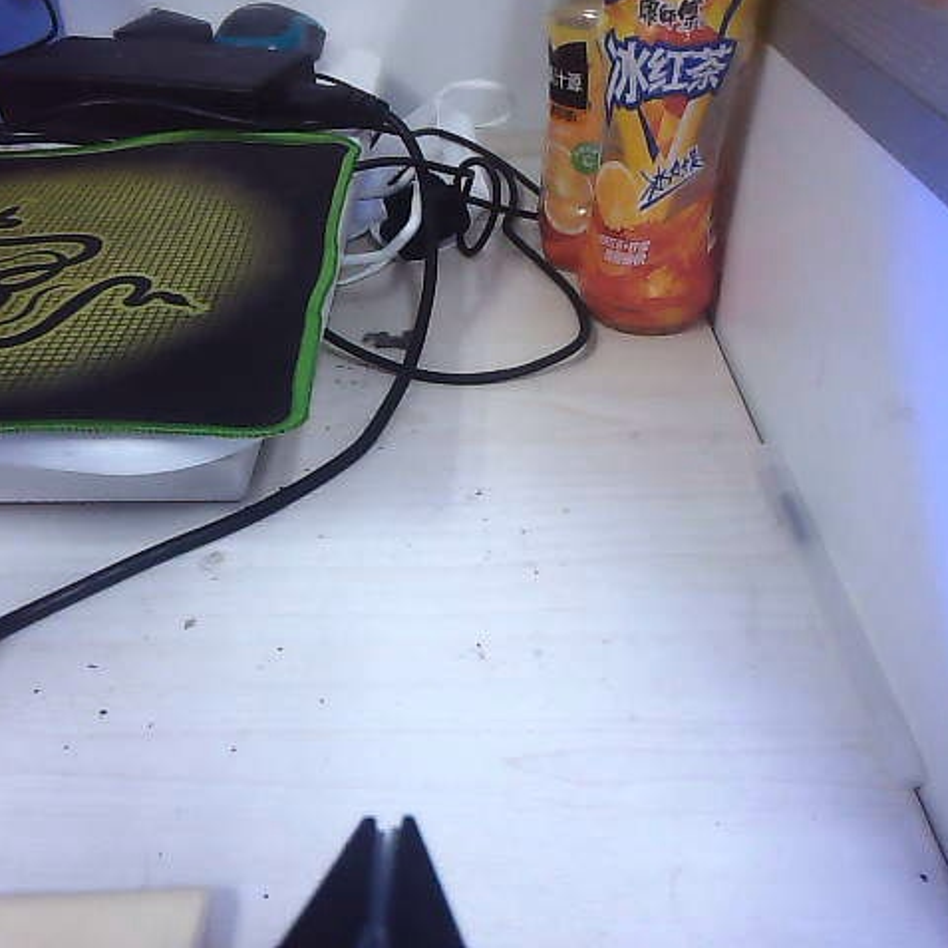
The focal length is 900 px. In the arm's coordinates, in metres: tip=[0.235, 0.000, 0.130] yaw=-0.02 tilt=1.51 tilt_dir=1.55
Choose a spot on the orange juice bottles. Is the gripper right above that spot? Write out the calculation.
Orange juice bottles: pixel (658, 154)
Where the gripper would land: below the image
Gap right in the image ≈ 0.083 m
Gap up in the image ≈ 0.340 m
Image right, in the arm's axes = (cos(yaw), sin(yaw)) = (cos(-0.02), sin(-0.02)) = (1.000, -0.020)
Image up, in the arm's axes = (-sin(yaw), cos(yaw)) = (0.020, 1.000)
Move = gap right × image right + gap up × image up = 0.083 × (1.000, -0.020) + 0.340 × (0.020, 1.000) = (0.090, 0.338) m
Goal = tip + move = (0.235, 0.000) + (0.090, 0.338) = (0.325, 0.338) m
Length of the move = √(0.090² + 0.338²) = 0.350 m
Lined up (within 0.02 m)? 0.350 ≥ 0.02, so no
